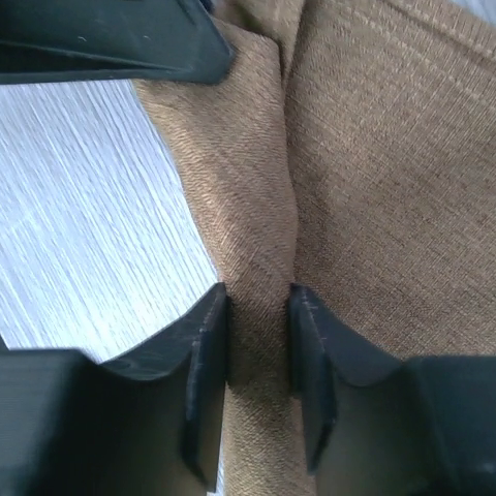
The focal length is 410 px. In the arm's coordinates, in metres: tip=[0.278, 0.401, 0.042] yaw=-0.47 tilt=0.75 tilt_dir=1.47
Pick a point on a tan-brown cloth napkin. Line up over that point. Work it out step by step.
Tan-brown cloth napkin: pixel (389, 157)
Spot straight below the gripper: (262, 296)
Error right in the picture ~ 0.041 m
Error up in the picture ~ 0.051 m
Picture right, in the arm's axes = (cos(yaw), sin(yaw)) = (cos(-0.47), sin(-0.47)) = (0.892, -0.453)
Picture up, in the arm's axes = (-sin(yaw), cos(yaw)) = (0.453, 0.892)
Move = error right * picture right + error up * picture up = 0.041 * (0.892, -0.453) + 0.051 * (0.453, 0.892) = (0.060, 0.027) m
Target = tip + move = (0.278, 0.401) + (0.060, 0.027) = (0.338, 0.428) m
Distance to move = sqrt(0.060**2 + 0.027**2) = 0.066 m
Lined up before the move (within 0.02 m)? 0.066 >= 0.02, so no
